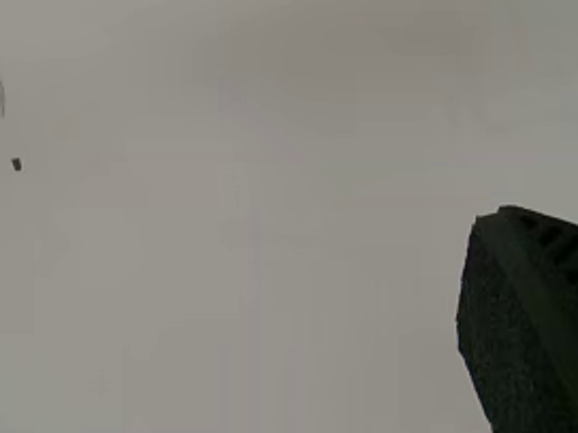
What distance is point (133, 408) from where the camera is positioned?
1.170 ft

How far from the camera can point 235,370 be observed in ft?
1.209

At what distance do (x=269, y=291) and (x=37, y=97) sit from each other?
0.146 metres

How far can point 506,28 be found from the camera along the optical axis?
444 mm

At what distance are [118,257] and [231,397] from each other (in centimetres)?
8.0

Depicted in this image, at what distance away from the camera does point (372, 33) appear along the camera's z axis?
43.1 centimetres

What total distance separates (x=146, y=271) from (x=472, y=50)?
204 mm

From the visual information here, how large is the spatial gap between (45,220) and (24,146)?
39 mm

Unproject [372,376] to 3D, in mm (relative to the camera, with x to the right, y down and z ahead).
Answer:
(36, 70, 377)

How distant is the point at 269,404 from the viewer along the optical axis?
36.6 cm

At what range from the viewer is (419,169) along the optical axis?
16.17 inches

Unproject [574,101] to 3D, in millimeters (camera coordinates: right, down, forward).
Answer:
(145, -59, 435)

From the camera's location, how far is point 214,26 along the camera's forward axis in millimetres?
419

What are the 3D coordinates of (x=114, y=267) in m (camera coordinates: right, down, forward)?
(-0.080, 0.023, 0.374)

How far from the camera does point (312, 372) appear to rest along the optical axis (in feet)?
1.225

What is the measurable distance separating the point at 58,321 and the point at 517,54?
10.50 inches

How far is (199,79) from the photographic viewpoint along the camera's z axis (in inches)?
16.09

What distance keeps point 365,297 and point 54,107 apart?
0.172 meters
